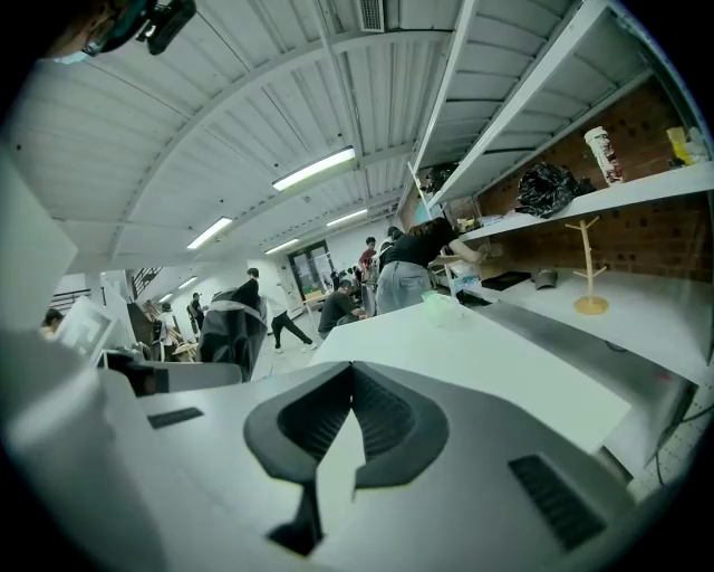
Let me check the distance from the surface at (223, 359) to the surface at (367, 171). About 3.82 m.
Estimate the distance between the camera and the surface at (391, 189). Roughly 4.30 m from the viewpoint.
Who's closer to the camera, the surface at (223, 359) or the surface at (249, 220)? The surface at (223, 359), by the look of it.
